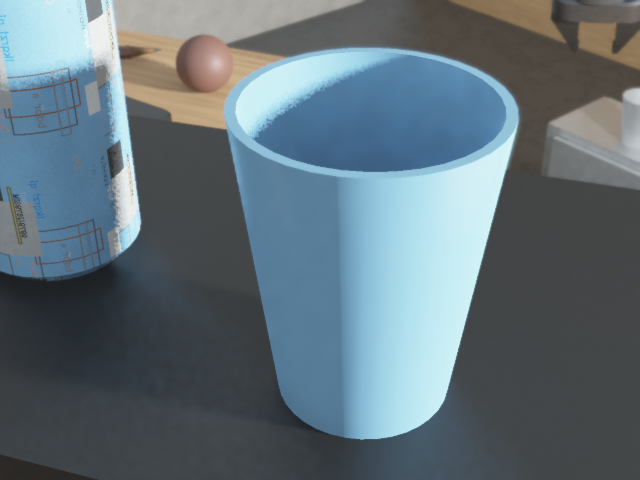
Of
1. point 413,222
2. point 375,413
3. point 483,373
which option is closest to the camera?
point 413,222

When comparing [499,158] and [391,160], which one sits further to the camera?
[391,160]

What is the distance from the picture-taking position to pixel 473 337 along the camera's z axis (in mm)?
315

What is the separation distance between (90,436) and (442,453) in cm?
10.2

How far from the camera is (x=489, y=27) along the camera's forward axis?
13.653 ft

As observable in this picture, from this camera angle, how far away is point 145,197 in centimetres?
38.9

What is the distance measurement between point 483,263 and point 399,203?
13.7 cm

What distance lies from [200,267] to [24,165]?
0.074 metres

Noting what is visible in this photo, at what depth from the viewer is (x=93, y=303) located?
331 millimetres

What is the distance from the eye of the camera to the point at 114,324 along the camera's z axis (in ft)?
1.053

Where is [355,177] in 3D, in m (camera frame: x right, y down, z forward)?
(0.008, -0.014, 0.215)

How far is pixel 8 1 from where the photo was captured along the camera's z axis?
27.9 centimetres

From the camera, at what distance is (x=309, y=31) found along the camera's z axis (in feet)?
13.555

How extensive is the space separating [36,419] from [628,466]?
172 mm

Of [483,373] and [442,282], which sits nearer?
[442,282]

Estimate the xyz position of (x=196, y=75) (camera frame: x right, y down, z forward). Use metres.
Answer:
(-0.083, -0.111, 0.644)

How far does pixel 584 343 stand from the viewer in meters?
0.312

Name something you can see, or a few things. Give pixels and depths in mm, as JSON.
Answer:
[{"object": "cup", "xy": [368, 237], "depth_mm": 226}]
